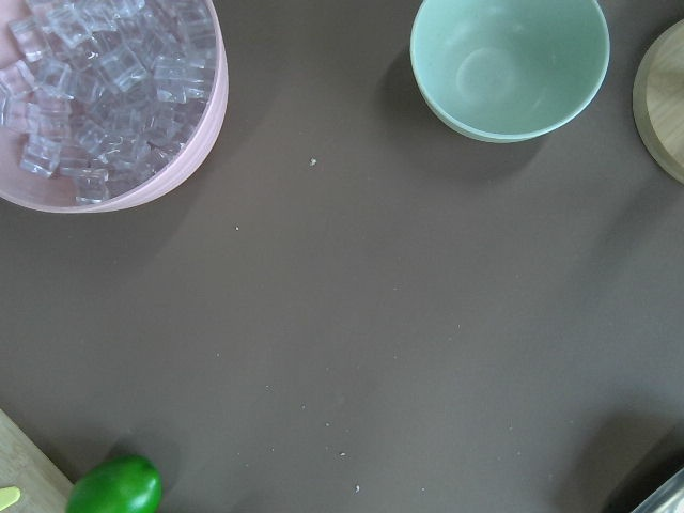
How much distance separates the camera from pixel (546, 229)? About 38.2 centimeters
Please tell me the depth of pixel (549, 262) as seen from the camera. About 37.9 centimeters
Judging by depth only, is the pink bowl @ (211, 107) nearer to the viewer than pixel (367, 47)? Yes
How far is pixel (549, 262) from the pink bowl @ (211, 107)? About 27.0 centimeters
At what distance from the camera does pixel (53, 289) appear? About 41.1 centimeters
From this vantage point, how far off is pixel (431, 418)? About 37.4 centimeters
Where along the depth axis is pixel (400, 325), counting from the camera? About 38.4 centimeters
